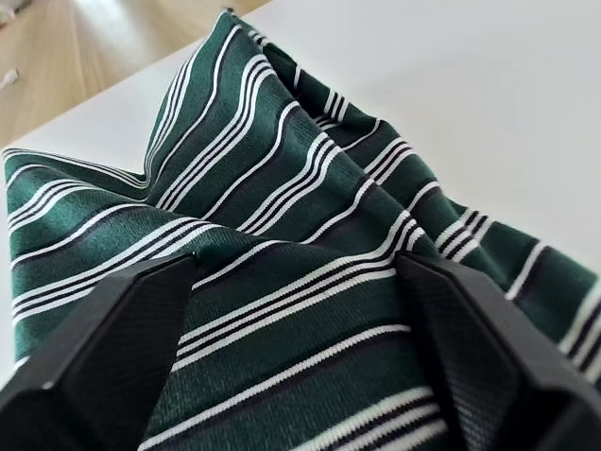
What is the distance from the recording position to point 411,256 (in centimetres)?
8.8

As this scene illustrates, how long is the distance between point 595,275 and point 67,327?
0.136m

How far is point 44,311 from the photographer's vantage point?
0.100 meters

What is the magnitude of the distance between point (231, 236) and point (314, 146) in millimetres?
49

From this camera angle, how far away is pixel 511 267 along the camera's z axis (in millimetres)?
90

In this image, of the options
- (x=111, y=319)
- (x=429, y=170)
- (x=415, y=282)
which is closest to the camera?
(x=111, y=319)

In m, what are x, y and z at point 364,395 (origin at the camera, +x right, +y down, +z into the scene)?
(0.017, 0.044, 0.072)

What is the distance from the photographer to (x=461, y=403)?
60 mm

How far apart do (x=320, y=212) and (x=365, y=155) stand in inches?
1.39

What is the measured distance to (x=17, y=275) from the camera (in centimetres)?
10.6

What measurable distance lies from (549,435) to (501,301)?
0.026 m

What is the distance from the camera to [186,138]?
148mm

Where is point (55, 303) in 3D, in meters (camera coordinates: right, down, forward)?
(-0.088, 0.028, 0.101)

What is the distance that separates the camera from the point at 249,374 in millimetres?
80

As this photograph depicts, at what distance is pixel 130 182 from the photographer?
0.147 m

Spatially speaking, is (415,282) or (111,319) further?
(415,282)

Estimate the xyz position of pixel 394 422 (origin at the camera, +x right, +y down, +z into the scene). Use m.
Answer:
(0.024, 0.049, 0.069)

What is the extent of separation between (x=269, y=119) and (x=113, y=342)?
0.101 metres

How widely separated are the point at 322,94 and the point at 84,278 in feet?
0.416

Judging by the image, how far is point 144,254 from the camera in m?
0.101

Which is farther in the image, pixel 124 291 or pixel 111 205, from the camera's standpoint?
pixel 111 205

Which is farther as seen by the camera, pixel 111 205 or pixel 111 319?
pixel 111 205

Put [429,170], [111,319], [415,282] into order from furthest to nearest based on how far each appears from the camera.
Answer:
[429,170] > [415,282] > [111,319]
